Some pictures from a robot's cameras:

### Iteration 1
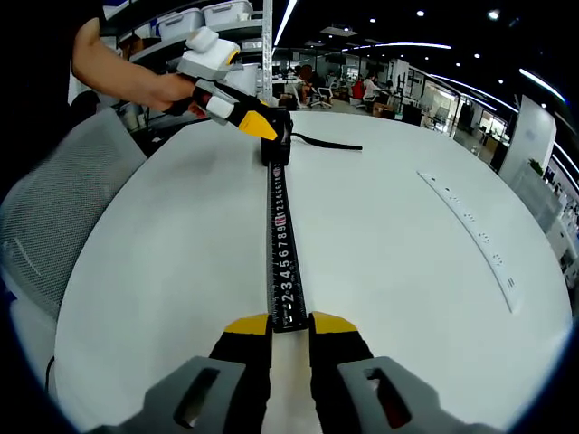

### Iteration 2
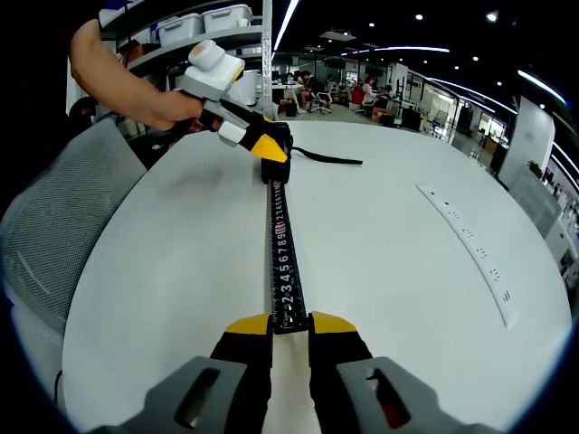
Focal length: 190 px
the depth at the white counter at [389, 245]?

201 millimeters

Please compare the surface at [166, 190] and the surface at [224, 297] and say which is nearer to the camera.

the surface at [224, 297]

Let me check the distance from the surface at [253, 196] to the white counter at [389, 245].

189 millimeters

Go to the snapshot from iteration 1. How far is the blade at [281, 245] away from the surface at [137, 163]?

430 millimeters

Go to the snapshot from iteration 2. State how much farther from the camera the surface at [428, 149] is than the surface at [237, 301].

348 millimeters

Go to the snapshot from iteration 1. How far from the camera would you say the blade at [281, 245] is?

161 millimeters

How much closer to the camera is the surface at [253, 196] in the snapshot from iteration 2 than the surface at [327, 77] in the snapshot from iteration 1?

3759 millimeters

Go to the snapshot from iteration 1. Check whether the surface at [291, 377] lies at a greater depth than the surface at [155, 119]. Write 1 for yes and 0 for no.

0

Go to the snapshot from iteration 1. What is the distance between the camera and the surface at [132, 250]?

161 millimeters

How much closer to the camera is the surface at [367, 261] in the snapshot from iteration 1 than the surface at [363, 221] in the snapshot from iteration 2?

66 millimeters

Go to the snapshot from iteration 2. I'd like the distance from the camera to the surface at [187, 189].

283 millimeters

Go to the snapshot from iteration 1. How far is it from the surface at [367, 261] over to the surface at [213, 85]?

286 millimeters

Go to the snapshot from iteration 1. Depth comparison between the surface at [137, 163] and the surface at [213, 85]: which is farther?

the surface at [137, 163]

